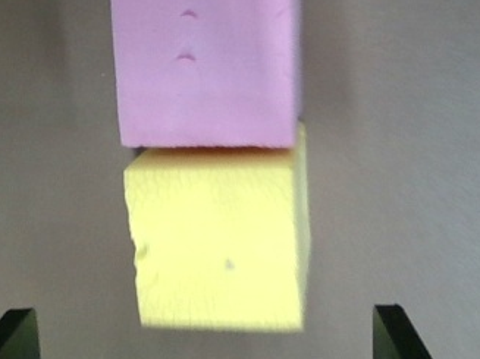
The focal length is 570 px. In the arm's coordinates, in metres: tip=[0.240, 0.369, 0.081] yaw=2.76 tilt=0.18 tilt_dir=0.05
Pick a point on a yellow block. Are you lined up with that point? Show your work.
Yellow block: pixel (219, 214)
Where the gripper would land: (225, 266)
Error right in the image ≈ -0.002 m
Error up in the image ≈ 0.018 m
Image right, in the arm's axes = (cos(yaw), sin(yaw)) = (cos(2.76), sin(2.76)) = (-0.928, 0.372)
Image up, in the arm's axes = (-sin(yaw), cos(yaw)) = (-0.372, -0.928)
Move = error right * image right + error up * image up = -0.002 * (-0.928, 0.372) + 0.018 * (-0.372, -0.928) = (-0.005, -0.017) m
New position = tip + move = (0.240, 0.369) + (-0.005, -0.017) = (0.235, 0.352) m
Length of the move = sqrt((-0.005)^2 + (-0.017)^2) = 0.018 m
Lined up (within 0.02 m)? 0.018 < 0.02, so yes
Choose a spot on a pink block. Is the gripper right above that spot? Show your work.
Pink block: pixel (206, 30)
Where the gripper would land: (225, 266)
Error right in the image ≈ -0.005 m
Error up in the image ≈ 0.079 m
Image right, in the arm's axes = (cos(yaw), sin(yaw)) = (cos(2.76), sin(2.76)) = (-0.928, 0.372)
Image up, in the arm's axes = (-sin(yaw), cos(yaw)) = (-0.372, -0.928)
Move = error right * image right + error up * image up = -0.005 * (-0.928, 0.372) + 0.079 * (-0.372, -0.928) = (-0.025, -0.075) m
New position = tip + move = (0.240, 0.369) + (-0.025, -0.075) = (0.215, 0.294) m
Length of the move = sqrt((-0.025)^2 + (-0.075)^2) = 0.079 m
Lined up (within 0.02 m)? 0.079 >= 0.02, so no
